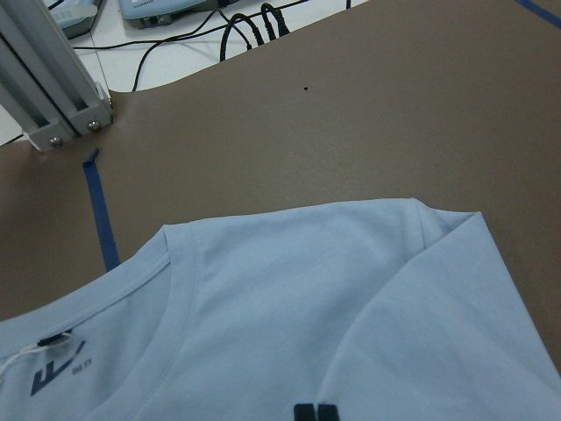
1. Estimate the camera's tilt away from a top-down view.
34°
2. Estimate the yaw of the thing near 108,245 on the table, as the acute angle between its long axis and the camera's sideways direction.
69°
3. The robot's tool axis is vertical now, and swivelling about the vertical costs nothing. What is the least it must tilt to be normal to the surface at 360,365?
6°
